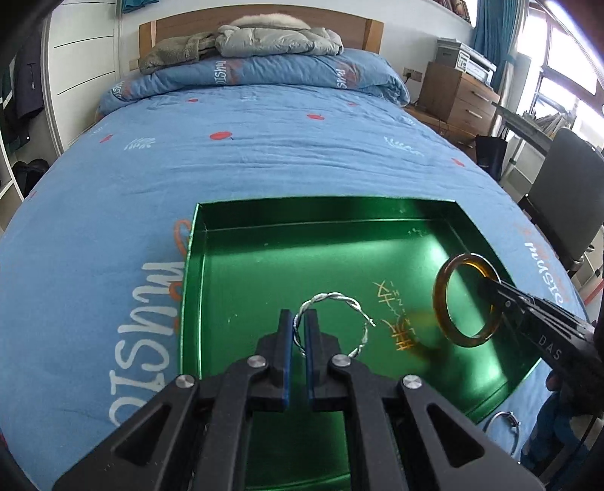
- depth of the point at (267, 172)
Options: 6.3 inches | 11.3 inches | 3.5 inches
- 11.3 inches
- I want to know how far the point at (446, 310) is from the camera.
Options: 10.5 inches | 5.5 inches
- 5.5 inches
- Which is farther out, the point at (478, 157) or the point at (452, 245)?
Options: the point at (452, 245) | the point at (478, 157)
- the point at (478, 157)
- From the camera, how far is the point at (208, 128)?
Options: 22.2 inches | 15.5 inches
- 15.5 inches
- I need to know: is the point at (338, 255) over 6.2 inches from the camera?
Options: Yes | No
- Yes
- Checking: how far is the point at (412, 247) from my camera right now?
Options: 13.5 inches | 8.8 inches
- 8.8 inches
